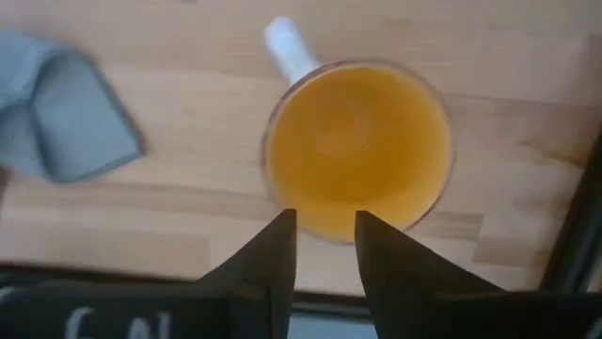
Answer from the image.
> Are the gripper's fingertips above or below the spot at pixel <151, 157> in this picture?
Below
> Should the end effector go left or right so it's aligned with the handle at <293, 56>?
left
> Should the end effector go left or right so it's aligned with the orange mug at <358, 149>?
right
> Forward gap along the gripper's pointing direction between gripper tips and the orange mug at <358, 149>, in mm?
129
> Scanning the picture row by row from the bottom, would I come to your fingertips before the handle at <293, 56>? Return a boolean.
True
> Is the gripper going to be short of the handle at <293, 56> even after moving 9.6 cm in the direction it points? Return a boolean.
False
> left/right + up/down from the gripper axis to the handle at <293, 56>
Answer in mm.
13 to the left; 55 up
